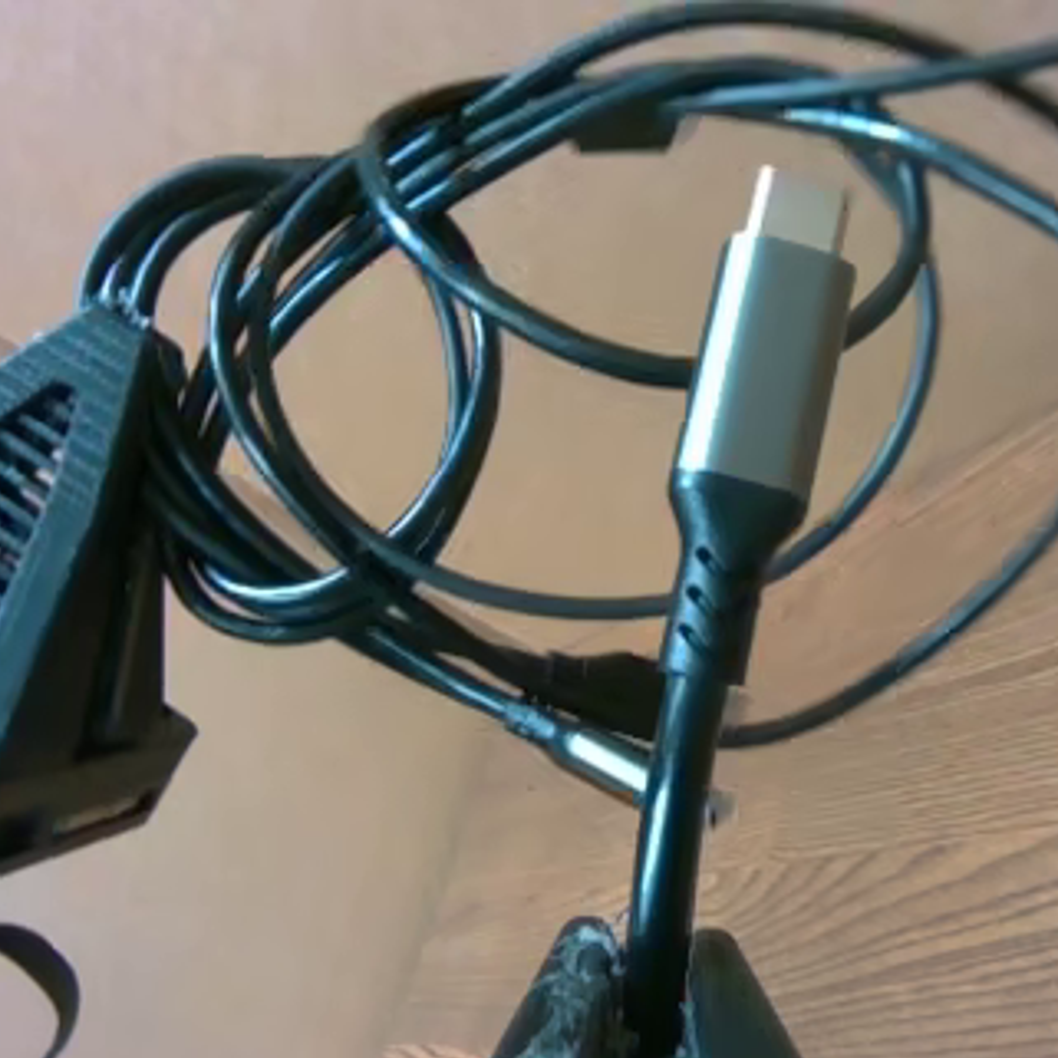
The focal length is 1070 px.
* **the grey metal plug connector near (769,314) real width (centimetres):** 1.2
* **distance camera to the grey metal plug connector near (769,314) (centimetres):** 9.6
